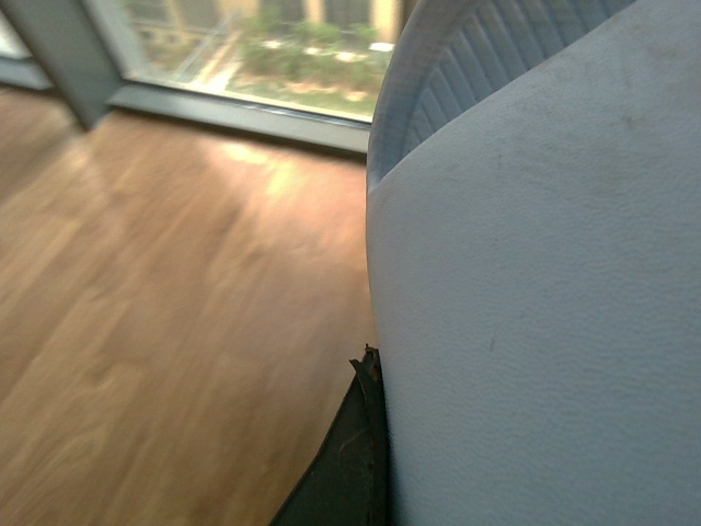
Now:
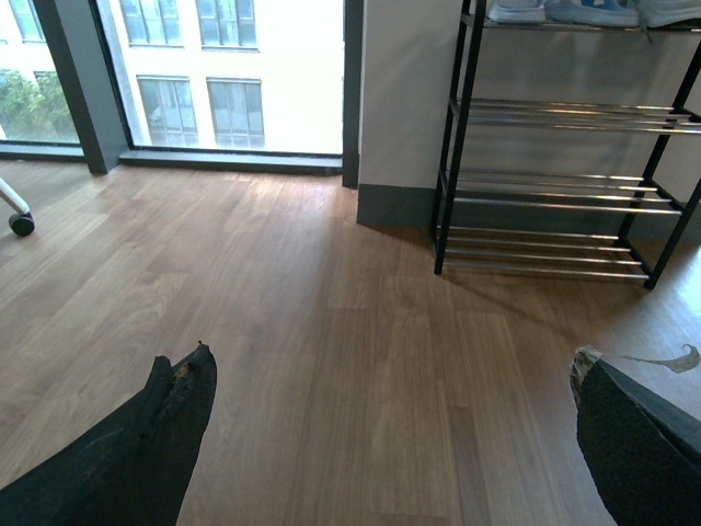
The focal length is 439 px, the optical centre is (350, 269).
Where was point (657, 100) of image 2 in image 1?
out of view
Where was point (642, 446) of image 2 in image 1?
on the gripper
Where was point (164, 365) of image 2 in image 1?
on the gripper
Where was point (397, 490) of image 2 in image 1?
hidden
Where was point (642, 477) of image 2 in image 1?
on the gripper
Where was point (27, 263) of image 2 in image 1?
out of view
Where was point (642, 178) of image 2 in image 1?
out of view
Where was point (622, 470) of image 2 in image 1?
on the gripper
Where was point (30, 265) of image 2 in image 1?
out of view
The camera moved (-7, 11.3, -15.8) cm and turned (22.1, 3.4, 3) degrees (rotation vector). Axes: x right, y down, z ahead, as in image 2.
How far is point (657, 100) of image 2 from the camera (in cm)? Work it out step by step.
In image 1: out of view, so can't triangulate
Depth ≈ 94.7 cm
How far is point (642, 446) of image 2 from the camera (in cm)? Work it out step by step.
In image 1: it moves with the camera, so can't triangulate
Depth ≈ 7.7 cm
